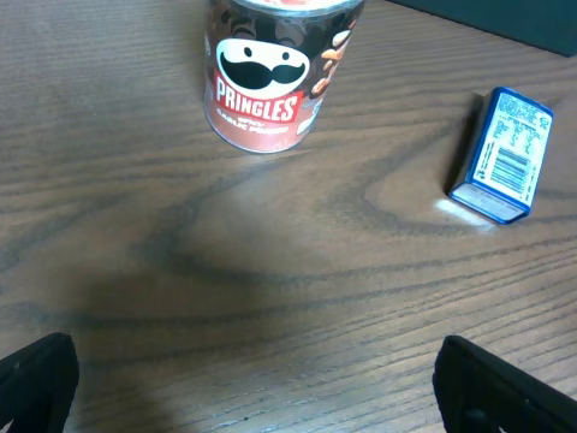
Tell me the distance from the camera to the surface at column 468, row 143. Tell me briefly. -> Approximately 258 millimetres.
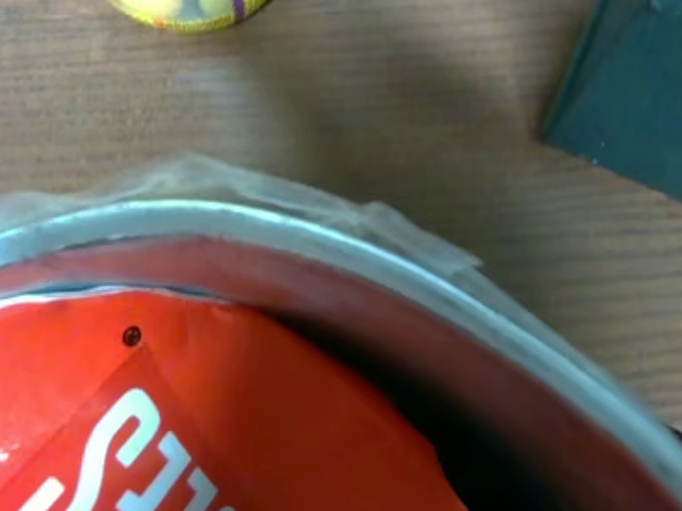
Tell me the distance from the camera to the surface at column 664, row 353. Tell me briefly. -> Approximately 142 millimetres.
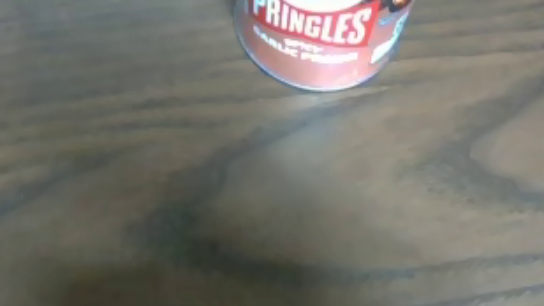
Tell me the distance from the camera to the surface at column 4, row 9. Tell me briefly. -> Approximately 234 millimetres.
